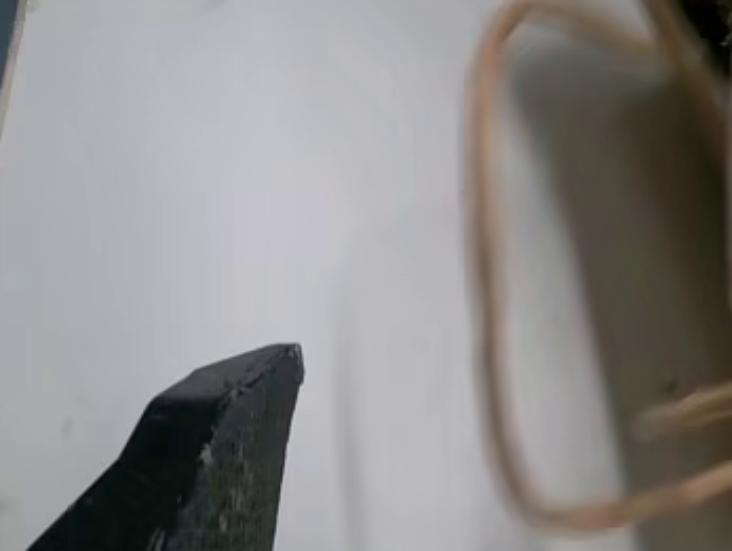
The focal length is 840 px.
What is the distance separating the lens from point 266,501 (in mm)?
89

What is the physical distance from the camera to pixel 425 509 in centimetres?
16.8

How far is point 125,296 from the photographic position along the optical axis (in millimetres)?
170

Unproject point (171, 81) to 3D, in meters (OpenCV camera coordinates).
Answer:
(-0.043, -0.043, 0.191)

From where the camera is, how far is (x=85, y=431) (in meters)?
0.157

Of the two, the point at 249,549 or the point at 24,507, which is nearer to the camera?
the point at 249,549

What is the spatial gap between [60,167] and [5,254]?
0.071 ft

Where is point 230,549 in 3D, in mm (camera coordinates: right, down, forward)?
(-12, 25, 77)

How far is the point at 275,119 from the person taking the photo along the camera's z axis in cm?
19.4

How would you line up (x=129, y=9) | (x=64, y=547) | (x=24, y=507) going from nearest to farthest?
(x=64, y=547), (x=24, y=507), (x=129, y=9)

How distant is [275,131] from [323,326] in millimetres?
48

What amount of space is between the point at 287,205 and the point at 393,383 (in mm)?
46

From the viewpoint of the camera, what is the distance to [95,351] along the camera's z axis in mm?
164

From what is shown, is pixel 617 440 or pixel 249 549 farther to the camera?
pixel 617 440

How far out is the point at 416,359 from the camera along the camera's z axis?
0.180 m

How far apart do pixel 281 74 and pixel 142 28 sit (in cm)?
3.2

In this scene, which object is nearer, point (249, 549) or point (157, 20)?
point (249, 549)

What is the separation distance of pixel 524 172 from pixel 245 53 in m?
0.073

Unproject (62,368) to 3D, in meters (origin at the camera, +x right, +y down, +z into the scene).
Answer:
(-0.056, 0.017, 0.161)

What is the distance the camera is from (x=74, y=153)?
17.9 centimetres

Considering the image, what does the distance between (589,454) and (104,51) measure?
139 millimetres

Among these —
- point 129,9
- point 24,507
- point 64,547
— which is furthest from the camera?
point 129,9

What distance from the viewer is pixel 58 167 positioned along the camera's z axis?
0.177m
